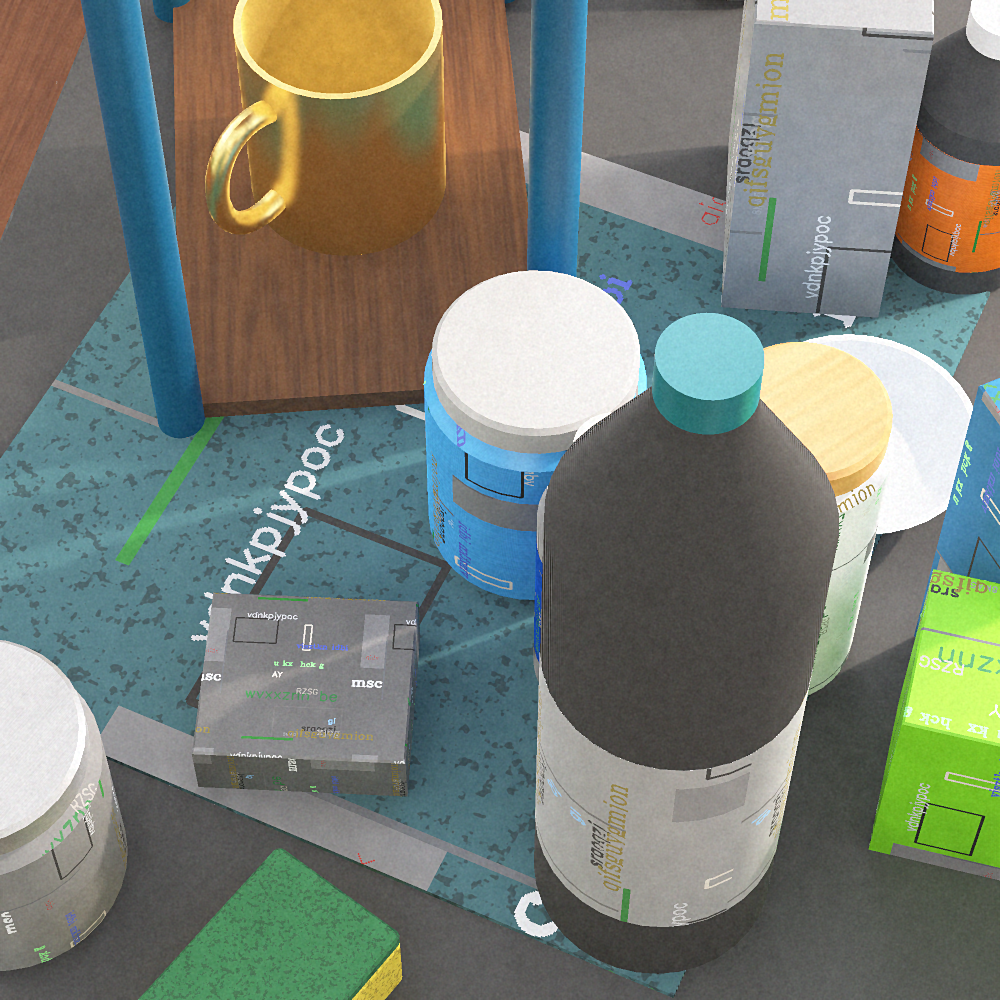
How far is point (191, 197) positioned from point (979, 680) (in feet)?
1.407

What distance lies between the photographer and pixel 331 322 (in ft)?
3.586

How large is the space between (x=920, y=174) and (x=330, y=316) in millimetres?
254

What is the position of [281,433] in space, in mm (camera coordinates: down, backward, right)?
(-28, -1073, -91)

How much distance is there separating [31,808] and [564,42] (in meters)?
0.319

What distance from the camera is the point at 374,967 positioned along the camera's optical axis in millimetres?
902

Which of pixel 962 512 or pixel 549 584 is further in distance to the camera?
pixel 962 512

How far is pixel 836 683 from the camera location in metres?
1.009

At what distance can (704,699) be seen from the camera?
30.43 inches

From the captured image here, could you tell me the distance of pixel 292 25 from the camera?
3.623 feet

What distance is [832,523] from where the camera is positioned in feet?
2.503

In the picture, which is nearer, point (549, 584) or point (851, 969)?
point (549, 584)

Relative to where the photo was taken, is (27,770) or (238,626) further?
(238,626)

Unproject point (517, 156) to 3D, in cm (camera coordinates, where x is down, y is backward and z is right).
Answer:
(-15.2, -114.6, 0.8)

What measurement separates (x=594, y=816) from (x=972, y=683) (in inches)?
5.73

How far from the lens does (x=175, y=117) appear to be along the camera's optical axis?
1158 mm

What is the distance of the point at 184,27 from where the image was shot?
1.190m
